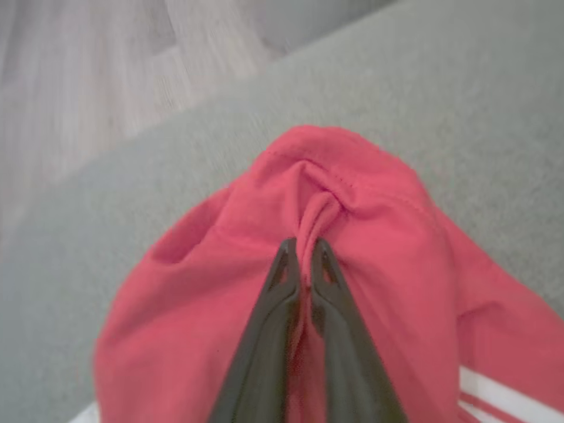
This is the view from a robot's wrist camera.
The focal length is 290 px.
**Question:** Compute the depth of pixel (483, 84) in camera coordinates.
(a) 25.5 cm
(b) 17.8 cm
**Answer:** b

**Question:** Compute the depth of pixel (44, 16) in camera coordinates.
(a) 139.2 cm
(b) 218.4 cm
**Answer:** a

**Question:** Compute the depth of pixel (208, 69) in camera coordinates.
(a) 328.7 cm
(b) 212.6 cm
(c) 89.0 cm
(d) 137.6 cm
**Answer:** c

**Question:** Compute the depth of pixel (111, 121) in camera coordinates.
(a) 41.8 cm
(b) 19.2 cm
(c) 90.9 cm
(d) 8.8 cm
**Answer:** c

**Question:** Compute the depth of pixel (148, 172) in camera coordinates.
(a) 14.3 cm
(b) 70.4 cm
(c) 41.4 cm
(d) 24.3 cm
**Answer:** d

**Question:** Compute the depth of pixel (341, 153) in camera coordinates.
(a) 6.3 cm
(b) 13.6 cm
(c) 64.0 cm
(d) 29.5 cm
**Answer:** b

